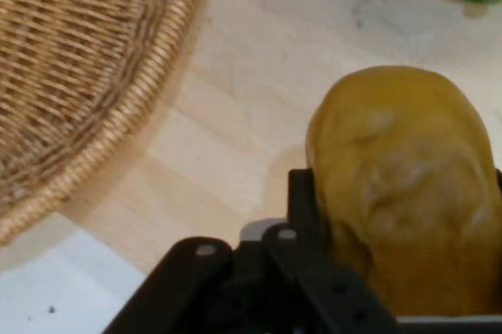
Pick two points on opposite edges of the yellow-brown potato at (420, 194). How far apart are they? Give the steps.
Real span ≈ 4.0 cm
Endpoints: (323, 216), (496, 178)
Apparent span = √((496 − 323)² + (216 − 178)²) = 177 px
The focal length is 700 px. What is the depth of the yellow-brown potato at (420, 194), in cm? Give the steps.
Distance = focal length × real span / apparent span = 700 × 4.0 / 177 = 15.8 cm
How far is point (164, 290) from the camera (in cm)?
11.9
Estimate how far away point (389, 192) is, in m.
0.152
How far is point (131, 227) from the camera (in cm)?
32.2
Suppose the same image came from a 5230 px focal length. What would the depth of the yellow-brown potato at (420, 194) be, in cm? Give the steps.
Distance = focal length × real span / apparent span = 5230 × 4.0 / 177 = 118.2 cm
